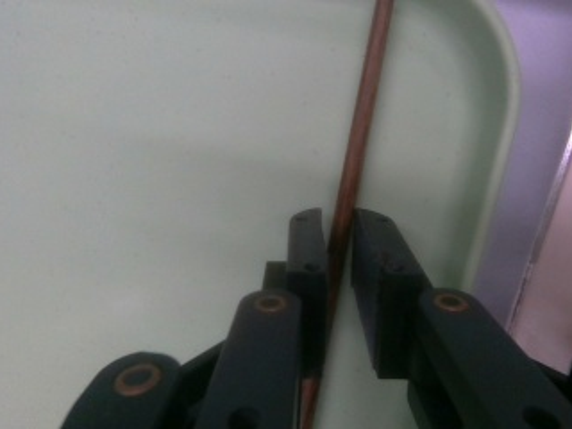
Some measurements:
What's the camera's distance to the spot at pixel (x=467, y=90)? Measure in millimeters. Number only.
94
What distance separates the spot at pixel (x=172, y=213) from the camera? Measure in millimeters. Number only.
120
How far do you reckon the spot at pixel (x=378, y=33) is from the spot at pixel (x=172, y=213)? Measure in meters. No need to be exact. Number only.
0.08
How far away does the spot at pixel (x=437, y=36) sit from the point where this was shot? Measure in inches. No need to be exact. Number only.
4
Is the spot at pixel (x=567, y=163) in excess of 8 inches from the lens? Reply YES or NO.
NO
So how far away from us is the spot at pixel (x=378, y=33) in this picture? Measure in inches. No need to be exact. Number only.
4
